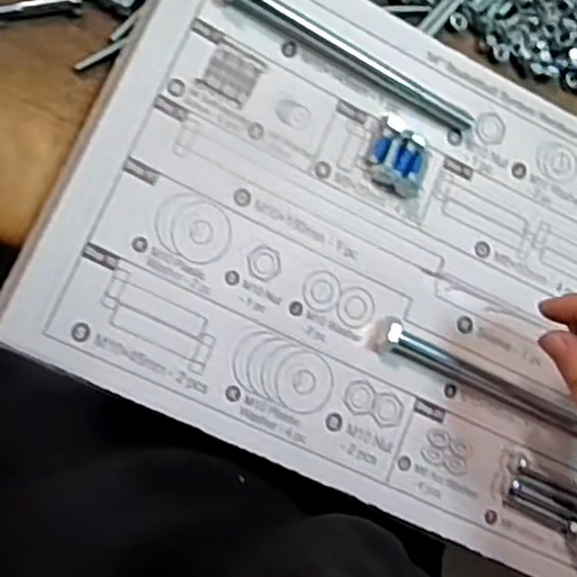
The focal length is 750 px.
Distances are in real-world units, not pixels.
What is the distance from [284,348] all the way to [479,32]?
222 mm

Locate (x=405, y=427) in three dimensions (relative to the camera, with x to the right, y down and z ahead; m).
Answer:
(0.059, 0.071, 0.396)

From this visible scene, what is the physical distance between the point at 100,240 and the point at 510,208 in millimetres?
222

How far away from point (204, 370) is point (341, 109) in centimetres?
15.4

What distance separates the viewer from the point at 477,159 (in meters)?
0.416

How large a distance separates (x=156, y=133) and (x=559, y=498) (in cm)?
28.0

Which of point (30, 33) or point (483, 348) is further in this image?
point (483, 348)

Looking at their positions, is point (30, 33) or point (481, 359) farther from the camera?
point (481, 359)

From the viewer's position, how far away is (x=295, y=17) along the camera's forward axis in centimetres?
38.4

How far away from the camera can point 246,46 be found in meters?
0.374

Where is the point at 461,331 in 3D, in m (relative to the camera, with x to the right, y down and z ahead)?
(0.091, 0.022, 0.409)

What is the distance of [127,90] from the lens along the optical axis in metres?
0.350

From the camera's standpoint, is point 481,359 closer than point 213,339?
No

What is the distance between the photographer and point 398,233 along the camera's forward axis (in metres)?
0.400

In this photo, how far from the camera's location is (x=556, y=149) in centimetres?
42.8

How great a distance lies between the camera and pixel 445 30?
0.441 meters

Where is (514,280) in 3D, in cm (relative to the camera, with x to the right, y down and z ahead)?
(12.1, -0.5, 41.8)

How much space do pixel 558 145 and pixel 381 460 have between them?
0.200m

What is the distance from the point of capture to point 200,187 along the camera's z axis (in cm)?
36.5

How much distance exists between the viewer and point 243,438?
369 millimetres

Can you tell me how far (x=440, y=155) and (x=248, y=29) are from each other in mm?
123
